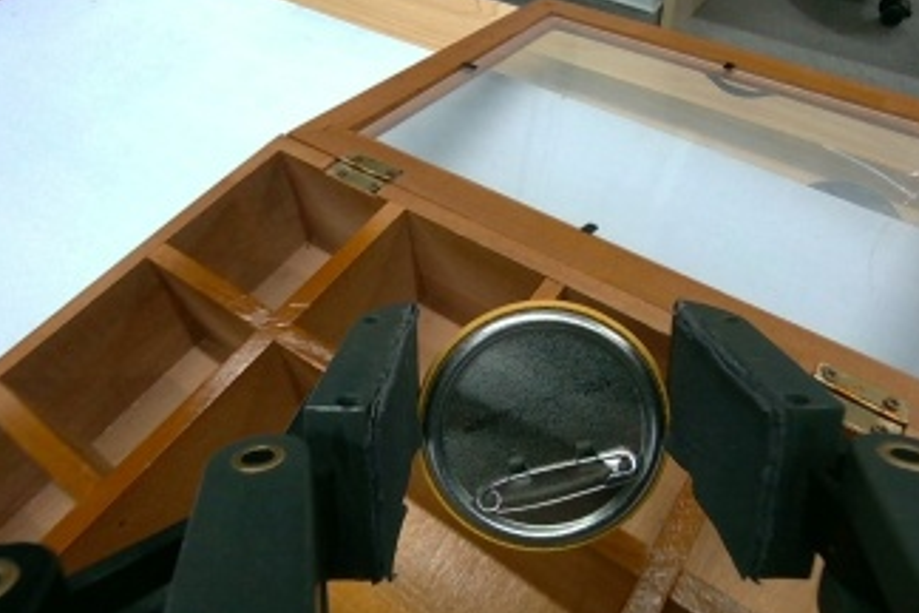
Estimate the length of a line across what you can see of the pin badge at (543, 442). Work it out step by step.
Physical size ~ 3.7 cm
Edges: (543, 302), (543, 549)
Size in the image = 549 - 302 = 247 px
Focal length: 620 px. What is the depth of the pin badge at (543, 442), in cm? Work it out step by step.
Distance from the camera = focal length * physical size / size in the image = 620 * 3.7 / 247 = 9.3 cm
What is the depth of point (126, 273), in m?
0.204
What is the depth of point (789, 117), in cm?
29.3
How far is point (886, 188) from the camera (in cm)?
26.6
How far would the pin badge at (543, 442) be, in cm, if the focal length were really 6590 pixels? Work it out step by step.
Distance from the camera = focal length * physical size / size in the image = 6590 * 3.7 / 247 = 98.7 cm
